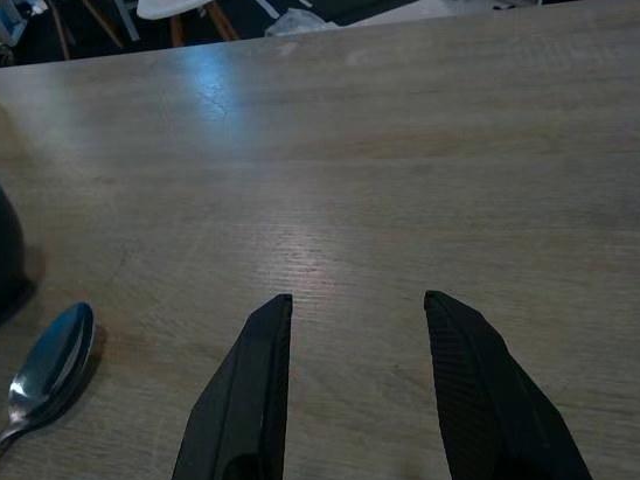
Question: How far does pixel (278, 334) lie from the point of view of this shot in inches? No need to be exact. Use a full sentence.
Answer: The z-distance from the camera to pixel (278, 334) is 3 inches.

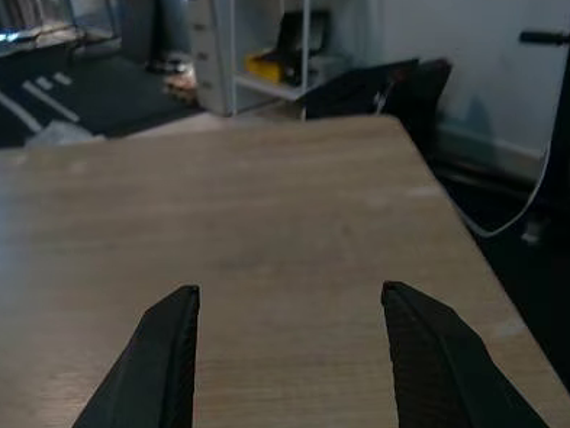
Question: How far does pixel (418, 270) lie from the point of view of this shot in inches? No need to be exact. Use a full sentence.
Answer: The z-distance from the camera to pixel (418, 270) is 17 inches.

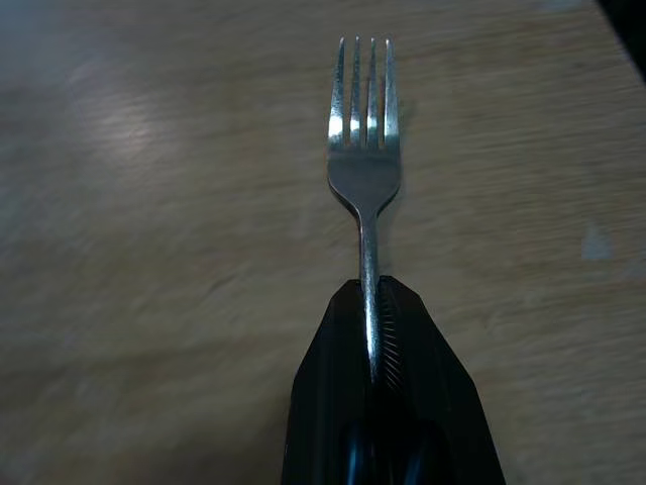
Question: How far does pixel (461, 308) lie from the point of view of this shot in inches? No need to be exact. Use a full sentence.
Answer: The z-distance from the camera to pixel (461, 308) is 4 inches.

